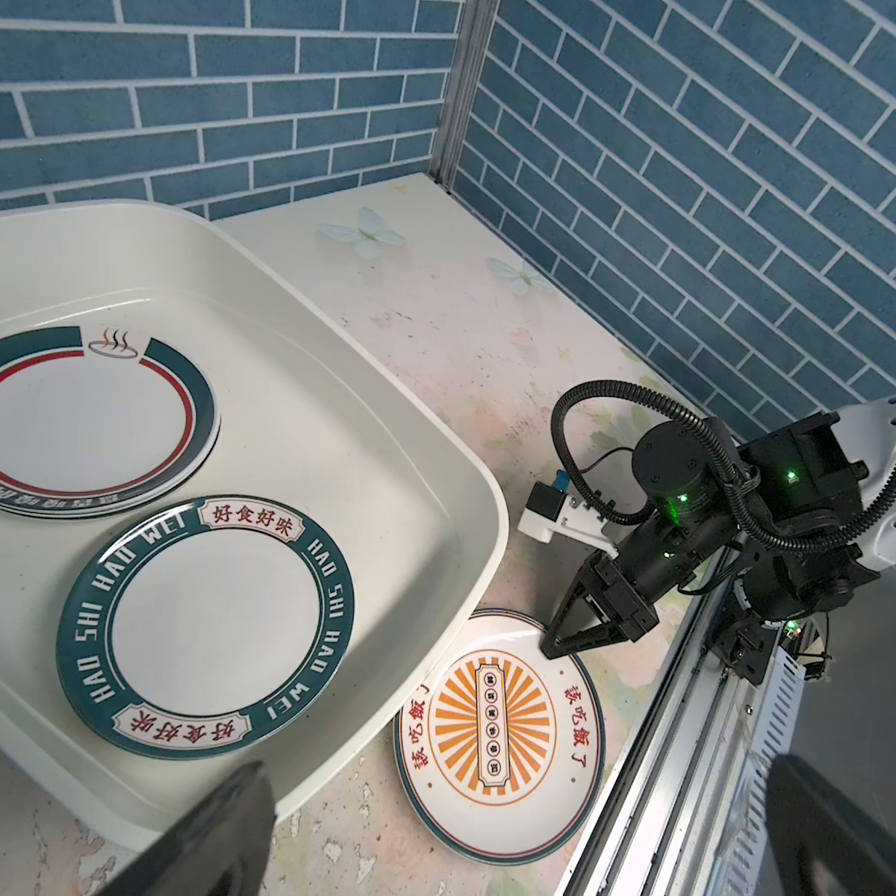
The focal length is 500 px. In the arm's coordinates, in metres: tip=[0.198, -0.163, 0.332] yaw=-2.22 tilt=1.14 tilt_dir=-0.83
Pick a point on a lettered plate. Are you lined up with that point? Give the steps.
Lettered plate: pixel (204, 623)
Where the gripper would land if it went straight down: (341, 863)
Offset right in the image: about -0.121 m
Offset up in the image: about 0.130 m
Image right, in the arm's axes = (cos(yaw), sin(yaw)) = (cos(-2.22), sin(-2.22)) = (-0.605, -0.797)
Image up, in the arm's axes = (-sin(yaw), cos(yaw)) = (0.797, -0.605)
Move = offset right * image right + offset up * image up = -0.121 * (-0.605, -0.797) + 0.130 * (0.797, -0.605) = (0.177, 0.018) m
Goal = tip + move = (0.198, -0.163) + (0.177, 0.018) = (0.375, -0.145) m
Distance to move = sqrt(0.177^2 + 0.018^2) = 0.178 m
Lined up (within 0.02 m)? 0.178 >= 0.02, so no
